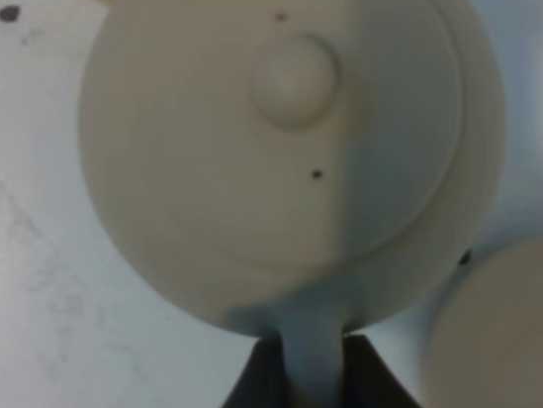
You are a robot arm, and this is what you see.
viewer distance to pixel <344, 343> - 110 mm.
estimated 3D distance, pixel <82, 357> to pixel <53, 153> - 72 mm.
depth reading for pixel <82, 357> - 216 mm.
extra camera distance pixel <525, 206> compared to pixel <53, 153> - 35 mm.
